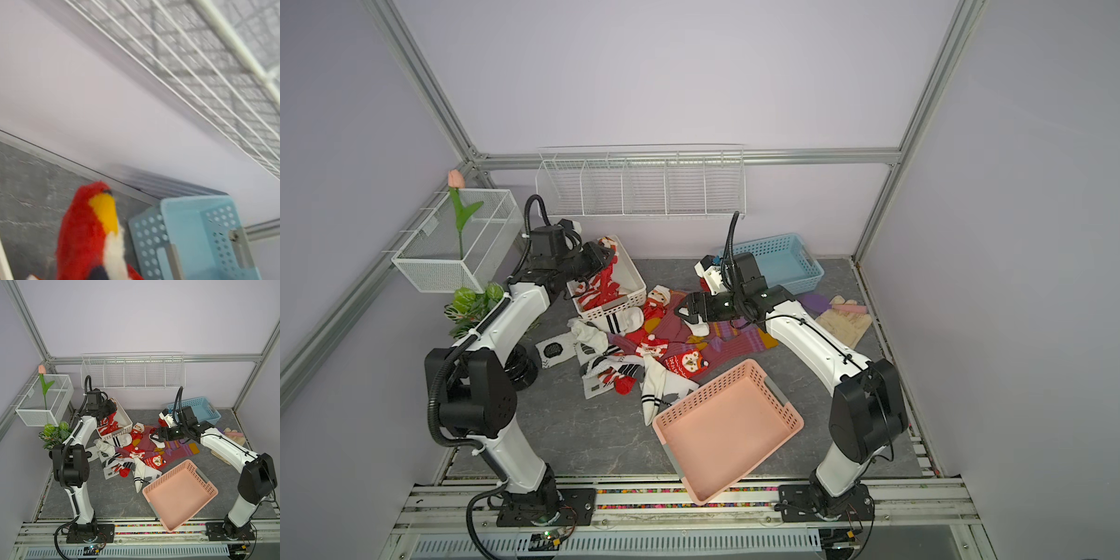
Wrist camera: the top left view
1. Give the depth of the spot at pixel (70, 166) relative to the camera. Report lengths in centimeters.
44.7cm
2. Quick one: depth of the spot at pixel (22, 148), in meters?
0.388m
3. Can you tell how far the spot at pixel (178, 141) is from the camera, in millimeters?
488mm
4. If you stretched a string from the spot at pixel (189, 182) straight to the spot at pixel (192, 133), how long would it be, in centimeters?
16.0cm
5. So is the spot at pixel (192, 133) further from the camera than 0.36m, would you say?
Yes
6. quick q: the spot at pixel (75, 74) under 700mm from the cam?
Yes
